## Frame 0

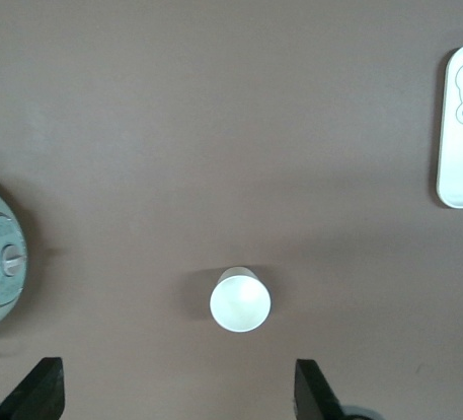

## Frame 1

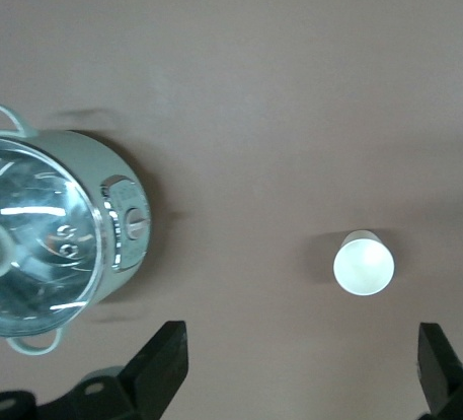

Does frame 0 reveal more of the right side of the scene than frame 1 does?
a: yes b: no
a: yes
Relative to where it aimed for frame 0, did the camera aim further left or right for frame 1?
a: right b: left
b: left
